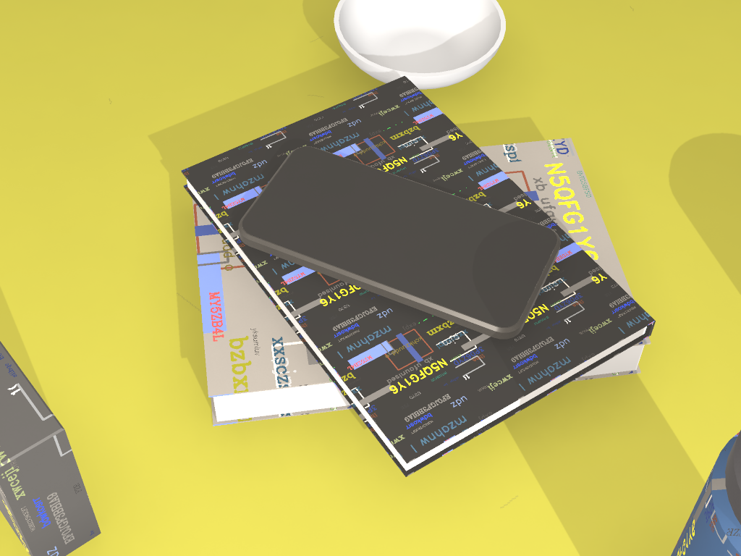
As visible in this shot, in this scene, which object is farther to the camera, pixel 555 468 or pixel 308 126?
pixel 308 126

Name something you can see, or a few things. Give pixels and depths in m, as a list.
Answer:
- phone (403,240): 0.558 m

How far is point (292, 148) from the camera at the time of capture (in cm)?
61.0

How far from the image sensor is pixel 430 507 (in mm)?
516

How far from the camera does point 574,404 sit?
1.814ft

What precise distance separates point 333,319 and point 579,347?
0.377ft

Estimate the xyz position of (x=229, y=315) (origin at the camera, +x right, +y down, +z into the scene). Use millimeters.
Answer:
(-68, 18, 553)

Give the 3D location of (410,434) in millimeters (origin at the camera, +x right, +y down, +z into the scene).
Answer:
(17, 68, 497)

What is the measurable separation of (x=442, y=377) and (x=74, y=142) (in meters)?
0.281

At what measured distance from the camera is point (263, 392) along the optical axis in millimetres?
530

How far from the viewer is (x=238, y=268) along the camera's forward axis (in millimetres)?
572

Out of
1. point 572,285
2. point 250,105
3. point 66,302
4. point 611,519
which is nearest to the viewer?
point 611,519

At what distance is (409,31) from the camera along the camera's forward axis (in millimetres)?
728

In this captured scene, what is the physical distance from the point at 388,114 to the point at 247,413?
0.190 m

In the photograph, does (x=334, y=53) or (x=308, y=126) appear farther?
(x=334, y=53)

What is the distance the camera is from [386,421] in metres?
0.501

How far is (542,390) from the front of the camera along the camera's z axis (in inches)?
20.63

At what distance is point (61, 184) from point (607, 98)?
0.327 metres
